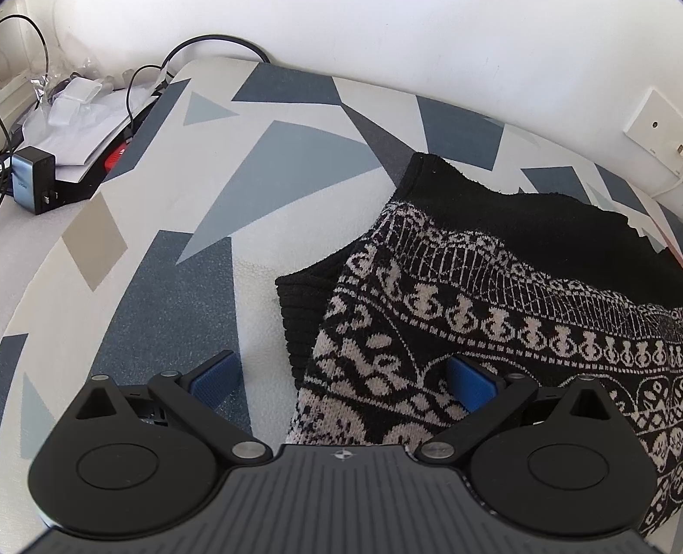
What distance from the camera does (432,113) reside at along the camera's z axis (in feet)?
0.999

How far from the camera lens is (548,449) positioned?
5.2 cm

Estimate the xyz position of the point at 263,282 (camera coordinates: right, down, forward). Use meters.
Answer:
(-0.045, 0.003, 0.184)

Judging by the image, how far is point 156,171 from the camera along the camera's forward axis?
22.6cm

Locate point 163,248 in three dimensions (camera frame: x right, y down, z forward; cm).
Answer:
(-11.8, -1.9, 19.0)

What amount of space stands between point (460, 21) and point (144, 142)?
13.50 inches

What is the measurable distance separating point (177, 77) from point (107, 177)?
151 millimetres

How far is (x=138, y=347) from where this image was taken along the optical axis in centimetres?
15.4

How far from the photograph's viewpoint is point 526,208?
0.209 m

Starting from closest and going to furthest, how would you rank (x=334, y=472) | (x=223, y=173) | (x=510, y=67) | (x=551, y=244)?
(x=334, y=472) < (x=551, y=244) < (x=223, y=173) < (x=510, y=67)

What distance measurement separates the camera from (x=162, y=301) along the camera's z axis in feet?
0.563

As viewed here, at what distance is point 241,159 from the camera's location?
23.7cm

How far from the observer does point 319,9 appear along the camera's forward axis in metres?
0.255

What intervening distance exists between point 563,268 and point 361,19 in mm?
310

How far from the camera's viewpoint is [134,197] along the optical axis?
0.694ft

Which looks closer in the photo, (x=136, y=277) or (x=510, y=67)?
(x=136, y=277)

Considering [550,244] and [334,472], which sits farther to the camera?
[550,244]

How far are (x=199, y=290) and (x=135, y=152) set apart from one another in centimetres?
17.4

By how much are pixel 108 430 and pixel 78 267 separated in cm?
18.0

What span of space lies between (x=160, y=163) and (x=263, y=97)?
0.124 metres

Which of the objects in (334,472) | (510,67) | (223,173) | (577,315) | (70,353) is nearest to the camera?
(334,472)

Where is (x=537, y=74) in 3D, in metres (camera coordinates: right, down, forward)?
(0.231, -0.241, 0.272)

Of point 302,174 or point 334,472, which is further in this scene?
point 302,174
